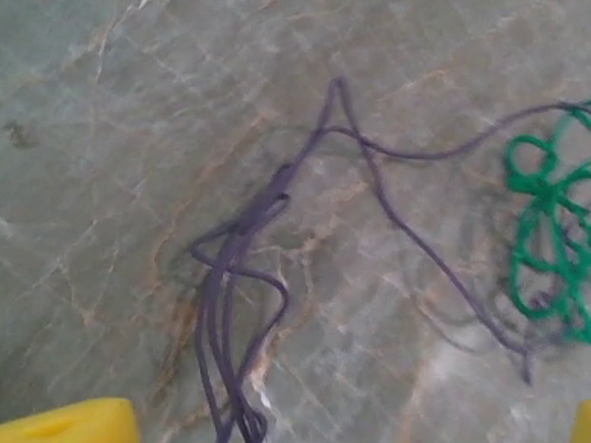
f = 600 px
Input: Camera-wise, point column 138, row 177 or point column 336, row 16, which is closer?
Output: point column 138, row 177
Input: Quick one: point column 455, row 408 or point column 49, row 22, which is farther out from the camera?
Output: point column 455, row 408
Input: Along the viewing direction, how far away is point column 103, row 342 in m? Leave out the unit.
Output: 0.156
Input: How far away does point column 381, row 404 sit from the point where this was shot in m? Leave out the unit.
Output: 0.188
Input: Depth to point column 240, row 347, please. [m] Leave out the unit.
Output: 0.171
